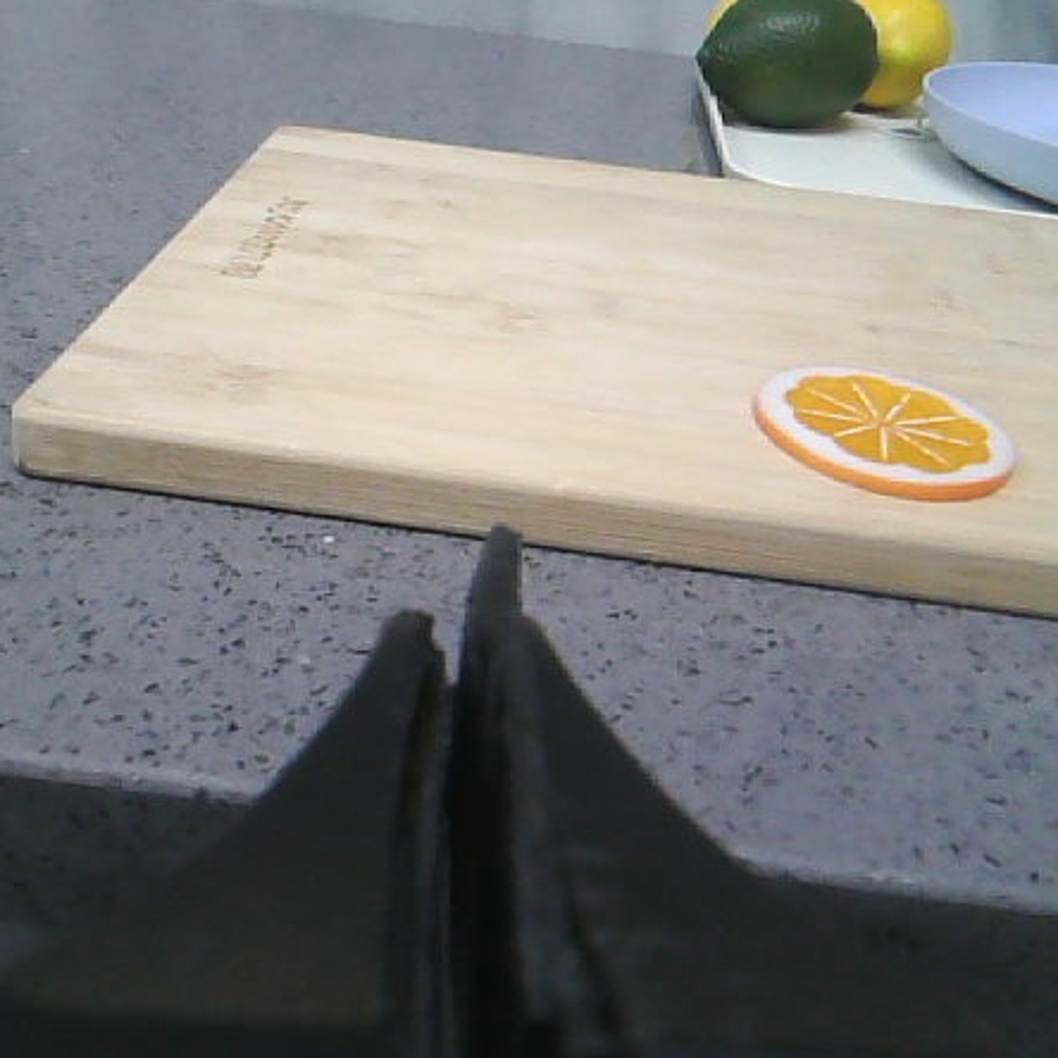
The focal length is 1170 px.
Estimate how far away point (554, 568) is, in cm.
24.7
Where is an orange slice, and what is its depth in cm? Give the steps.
Position in the image: (897, 437)
Edges: (760, 391), (1009, 474)
Apparent size = sqrt((1009 - 760)^2 + (474 - 391)^2) = 262 px
True size ≈ 5.8 cm
Distance from the camera = focal length * true size / apparent size = 1170 * 5.8 / 262 = 25.9 cm
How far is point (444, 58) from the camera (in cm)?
67.3
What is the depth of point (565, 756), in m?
0.090
